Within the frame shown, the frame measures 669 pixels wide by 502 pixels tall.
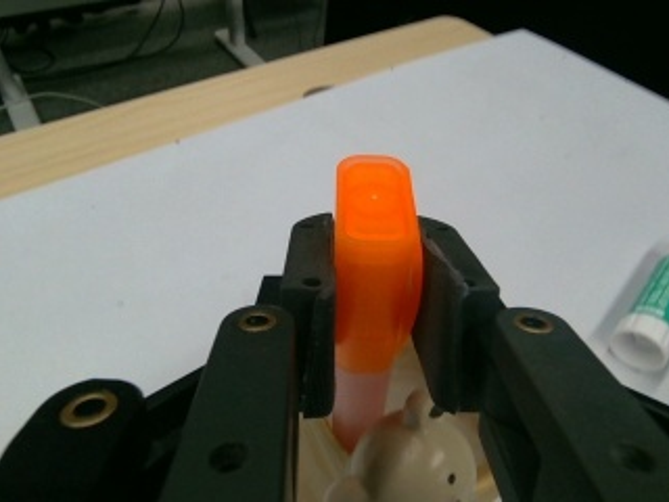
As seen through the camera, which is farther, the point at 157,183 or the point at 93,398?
the point at 157,183

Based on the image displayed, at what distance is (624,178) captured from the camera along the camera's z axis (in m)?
0.33

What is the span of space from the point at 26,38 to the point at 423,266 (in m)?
2.04

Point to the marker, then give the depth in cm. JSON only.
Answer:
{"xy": [373, 260], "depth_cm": 9.2}

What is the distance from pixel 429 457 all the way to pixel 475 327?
2.6cm

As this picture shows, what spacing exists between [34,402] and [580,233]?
0.31m

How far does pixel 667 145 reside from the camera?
0.36m

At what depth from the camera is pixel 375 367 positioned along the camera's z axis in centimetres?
10.2

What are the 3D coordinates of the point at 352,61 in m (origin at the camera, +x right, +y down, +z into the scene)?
(0.018, -0.187, 0.449)

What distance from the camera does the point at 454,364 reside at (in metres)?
0.08

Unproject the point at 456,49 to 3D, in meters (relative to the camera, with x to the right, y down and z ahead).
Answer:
(0.119, -0.195, 0.436)

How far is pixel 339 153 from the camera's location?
321 millimetres

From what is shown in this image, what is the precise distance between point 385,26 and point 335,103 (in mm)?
1032

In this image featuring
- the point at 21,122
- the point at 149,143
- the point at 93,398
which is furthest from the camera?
the point at 21,122

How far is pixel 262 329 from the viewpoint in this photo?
73 mm

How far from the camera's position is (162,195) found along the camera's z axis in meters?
0.28

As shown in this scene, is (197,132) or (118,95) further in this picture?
(118,95)

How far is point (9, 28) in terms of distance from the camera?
1578mm
